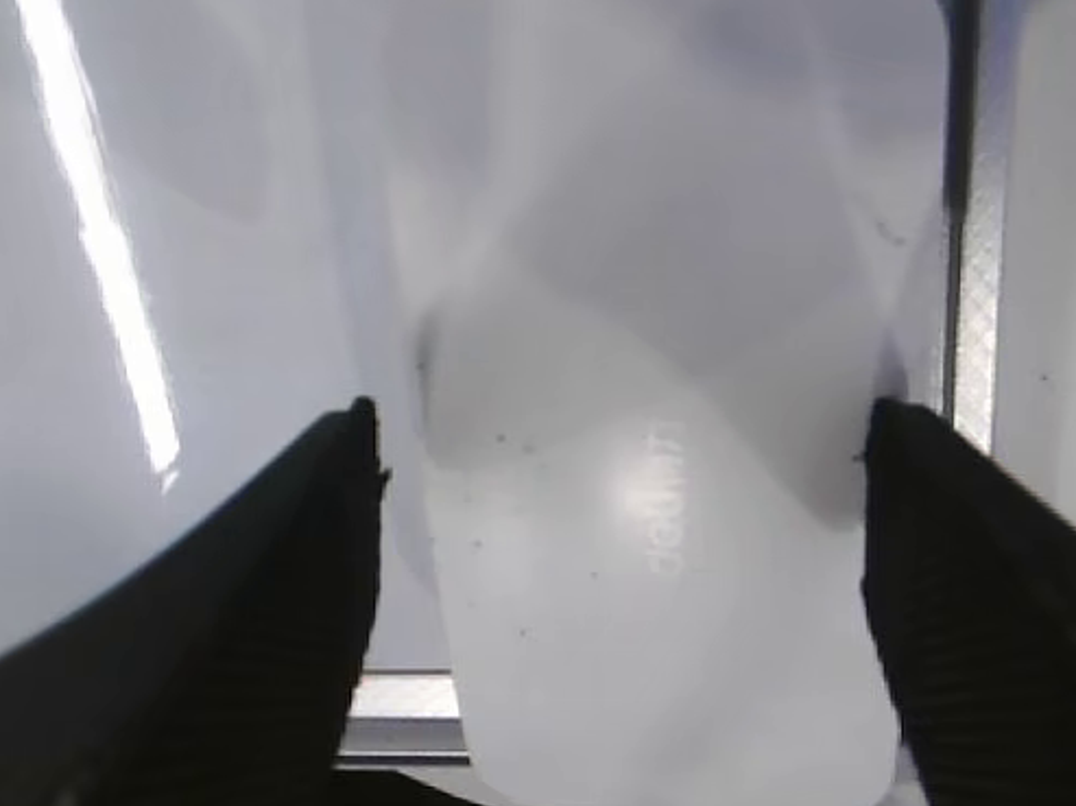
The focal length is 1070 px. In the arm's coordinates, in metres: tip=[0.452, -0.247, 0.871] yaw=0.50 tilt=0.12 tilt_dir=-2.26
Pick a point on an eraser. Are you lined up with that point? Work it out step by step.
Eraser: at (668, 317)
Where the gripper would land: (625, 429)
Gap right in the picture ≈ 0.005 m
Gap up in the picture ≈ 0.015 m
Picture right, in the arm's axes = (cos(yaw), sin(yaw)) = (cos(0.50), sin(0.50)) = (0.878, 0.479)
Picture up, in the arm's axes = (-sin(yaw), cos(yaw)) = (-0.479, 0.878)
Move = gap right × picture right + gap up × picture up = 0.005 × (0.878, 0.479) + 0.015 × (-0.479, 0.878) = (-0.003, 0.016) m
Goal = tip + move = (0.452, -0.247) + (-0.003, 0.016) = (0.449, -0.231) m
Distance to move = √((-0.003)² + 0.016²) = 0.016 m
Lined up (within 0.02 m)? 0.016 < 0.02, so yes
